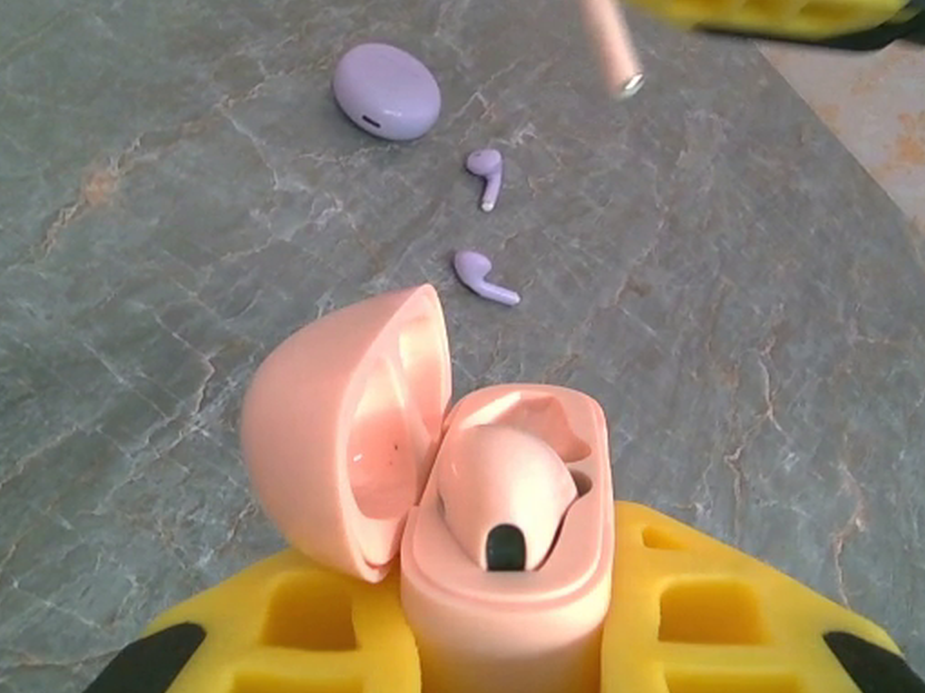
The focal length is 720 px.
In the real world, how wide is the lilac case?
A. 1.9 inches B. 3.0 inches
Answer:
A
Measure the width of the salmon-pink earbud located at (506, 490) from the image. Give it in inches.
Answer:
0.5 inches
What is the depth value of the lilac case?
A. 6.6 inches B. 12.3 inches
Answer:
B
